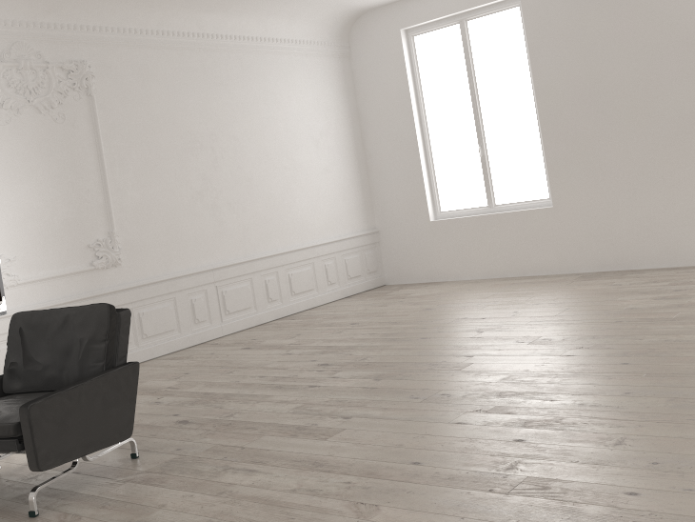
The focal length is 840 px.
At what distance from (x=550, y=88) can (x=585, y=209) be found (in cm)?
150

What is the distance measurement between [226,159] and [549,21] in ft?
13.7

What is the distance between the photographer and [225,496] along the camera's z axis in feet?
13.9

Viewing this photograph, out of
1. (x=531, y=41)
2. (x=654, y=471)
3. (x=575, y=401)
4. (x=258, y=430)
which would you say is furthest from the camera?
(x=531, y=41)

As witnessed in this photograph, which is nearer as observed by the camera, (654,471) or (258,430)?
(654,471)

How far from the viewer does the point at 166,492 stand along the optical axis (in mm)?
4420

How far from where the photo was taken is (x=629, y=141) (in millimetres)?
9722

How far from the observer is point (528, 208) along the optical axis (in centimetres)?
1075

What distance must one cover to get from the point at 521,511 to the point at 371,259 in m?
8.31

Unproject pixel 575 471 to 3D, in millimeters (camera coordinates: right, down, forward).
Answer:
(1016, 938, 3923)

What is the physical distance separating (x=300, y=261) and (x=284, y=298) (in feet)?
1.86

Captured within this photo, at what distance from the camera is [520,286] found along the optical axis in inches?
392

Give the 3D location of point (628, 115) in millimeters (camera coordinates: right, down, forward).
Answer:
(3189, -1655, 9675)

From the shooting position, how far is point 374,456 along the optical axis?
14.9 feet

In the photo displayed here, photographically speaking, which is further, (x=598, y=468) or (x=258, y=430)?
(x=258, y=430)

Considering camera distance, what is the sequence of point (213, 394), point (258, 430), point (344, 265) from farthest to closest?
point (344, 265)
point (213, 394)
point (258, 430)

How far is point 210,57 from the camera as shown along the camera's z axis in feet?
31.5

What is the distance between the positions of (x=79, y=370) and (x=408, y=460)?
2.00 metres

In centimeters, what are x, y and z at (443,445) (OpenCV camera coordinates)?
(50, 96, 456)

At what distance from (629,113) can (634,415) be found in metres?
5.88

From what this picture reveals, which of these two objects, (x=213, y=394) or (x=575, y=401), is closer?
(x=575, y=401)

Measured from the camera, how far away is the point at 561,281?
9.85 metres

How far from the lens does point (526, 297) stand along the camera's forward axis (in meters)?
9.06
